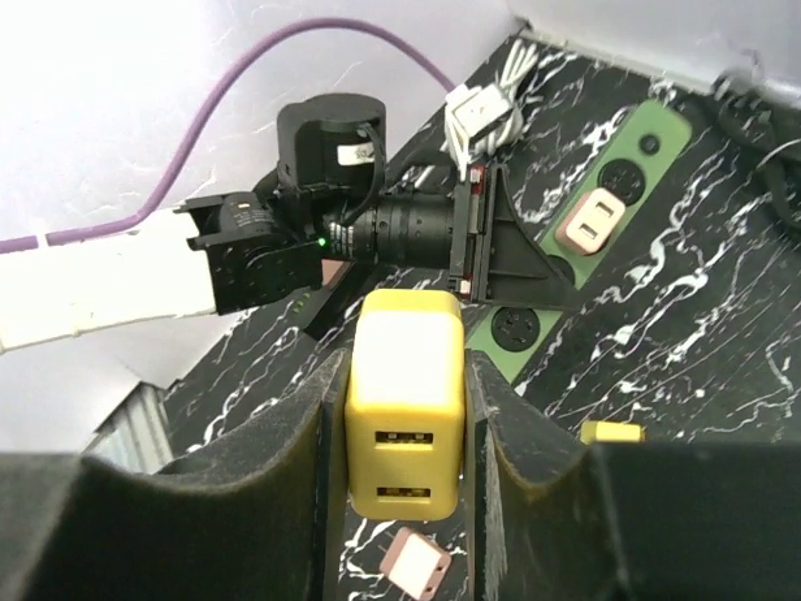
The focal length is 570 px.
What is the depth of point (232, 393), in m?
0.700
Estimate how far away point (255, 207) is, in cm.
38.6
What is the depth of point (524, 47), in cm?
74.4
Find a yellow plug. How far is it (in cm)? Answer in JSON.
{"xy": [405, 389], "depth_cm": 11.9}
